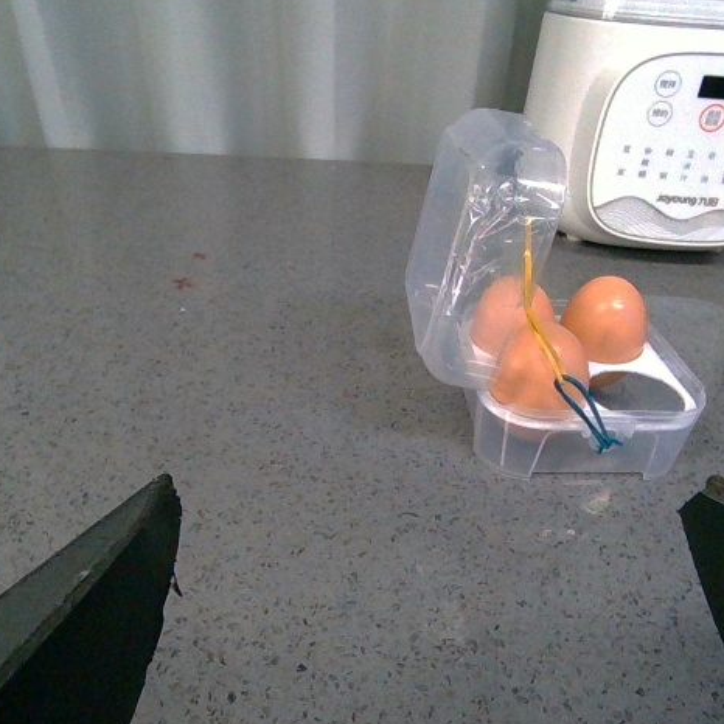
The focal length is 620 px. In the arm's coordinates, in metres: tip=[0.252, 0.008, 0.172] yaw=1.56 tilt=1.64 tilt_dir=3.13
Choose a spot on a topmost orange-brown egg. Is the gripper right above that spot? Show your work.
Topmost orange-brown egg: at (606, 311)
Going straight down, the gripper lands: below the picture
Gap right in the picture ~ 0.099 m
Gap up in the picture ~ 0.188 m
Picture right, in the arm's axes = (cos(yaw), sin(yaw)) = (cos(1.56), sin(1.56)) = (0.011, 1.000)
Picture up, in the arm's axes = (-sin(yaw), cos(yaw)) = (-1.000, 0.011)
Move = gap right * picture right + gap up * picture up = 0.099 * (0.011, 1.000) + 0.188 * (-1.000, 0.011) = (-0.187, 0.101) m
Goal = tip + move = (0.252, 0.008) + (-0.187, 0.101) = (0.065, 0.109) m
Length of the move = sqrt((-0.187)**2 + 0.101**2) = 0.213 m
Lined up (within 0.02 m)? 0.213 >= 0.02, so no
